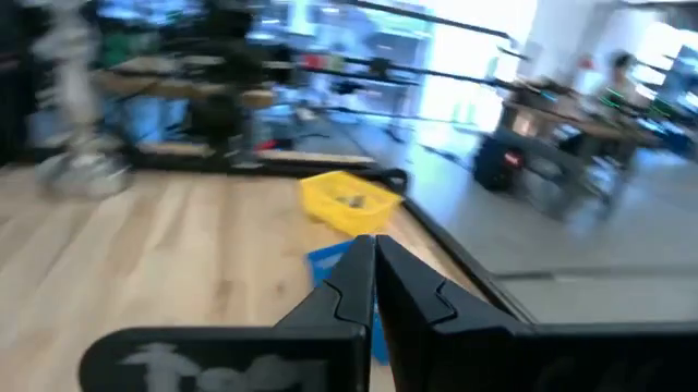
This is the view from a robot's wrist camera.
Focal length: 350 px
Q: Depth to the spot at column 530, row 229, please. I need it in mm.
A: 2828
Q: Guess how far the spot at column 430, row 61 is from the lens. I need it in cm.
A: 429.8
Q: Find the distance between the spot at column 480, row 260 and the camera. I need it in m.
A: 2.236
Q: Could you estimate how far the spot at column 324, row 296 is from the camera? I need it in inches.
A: 2.8
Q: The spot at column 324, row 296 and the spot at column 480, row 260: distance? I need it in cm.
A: 236.0
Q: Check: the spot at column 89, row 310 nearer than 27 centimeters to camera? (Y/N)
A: N
